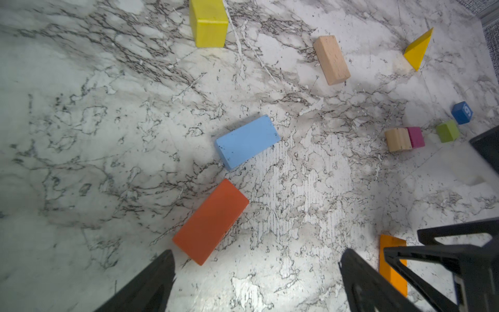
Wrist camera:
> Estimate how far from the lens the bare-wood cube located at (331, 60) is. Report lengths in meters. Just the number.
0.228
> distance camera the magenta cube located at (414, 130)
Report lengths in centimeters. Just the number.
26.2
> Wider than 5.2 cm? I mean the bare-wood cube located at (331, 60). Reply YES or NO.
NO
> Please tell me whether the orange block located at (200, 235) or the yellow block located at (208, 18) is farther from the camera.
yellow block
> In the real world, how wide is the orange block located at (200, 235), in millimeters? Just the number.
29
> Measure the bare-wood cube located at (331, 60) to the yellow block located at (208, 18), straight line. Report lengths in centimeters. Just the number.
15.8
